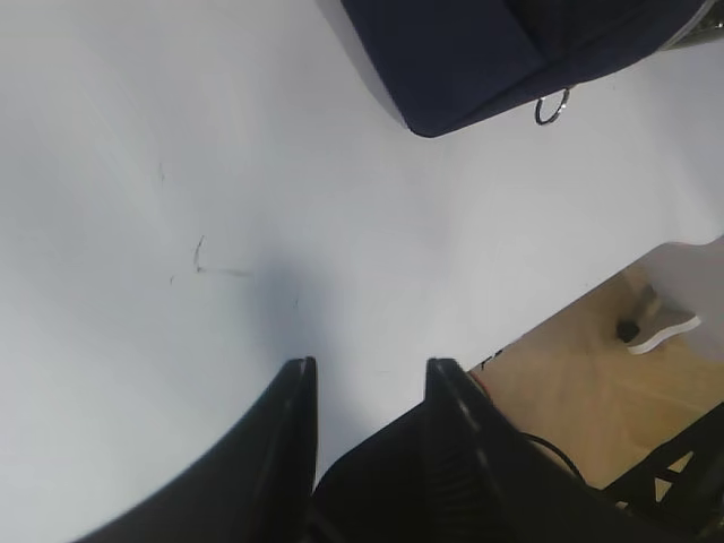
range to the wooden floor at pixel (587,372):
144.9 cm
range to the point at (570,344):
143.1 cm
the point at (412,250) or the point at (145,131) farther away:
the point at (412,250)
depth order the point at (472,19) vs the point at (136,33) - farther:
the point at (136,33)
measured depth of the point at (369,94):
36.8 cm
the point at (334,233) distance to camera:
36.2 cm
